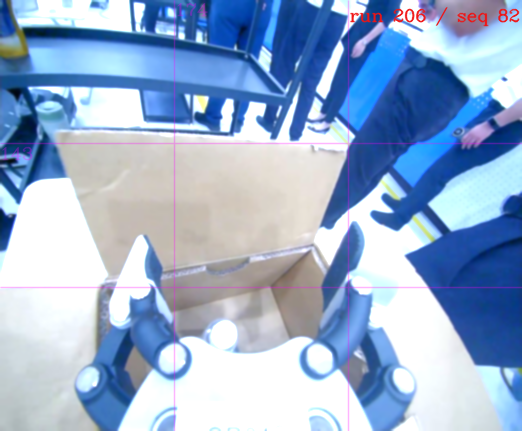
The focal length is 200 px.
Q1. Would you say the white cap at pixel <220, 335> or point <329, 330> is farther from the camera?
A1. white cap at pixel <220, 335>

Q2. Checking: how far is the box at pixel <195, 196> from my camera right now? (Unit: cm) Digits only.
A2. 14.5

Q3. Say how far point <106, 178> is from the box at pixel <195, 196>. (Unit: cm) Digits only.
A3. 5.5

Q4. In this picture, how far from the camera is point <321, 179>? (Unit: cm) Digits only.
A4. 18.6

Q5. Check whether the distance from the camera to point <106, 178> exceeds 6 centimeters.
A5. yes

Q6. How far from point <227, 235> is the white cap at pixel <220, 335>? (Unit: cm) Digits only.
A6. 8.4

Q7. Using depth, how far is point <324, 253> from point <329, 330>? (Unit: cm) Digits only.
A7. 18.3

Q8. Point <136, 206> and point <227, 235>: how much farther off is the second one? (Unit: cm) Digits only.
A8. 4.9

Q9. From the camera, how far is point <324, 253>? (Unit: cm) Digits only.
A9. 23.5

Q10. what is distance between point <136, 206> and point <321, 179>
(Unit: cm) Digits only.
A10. 15.6

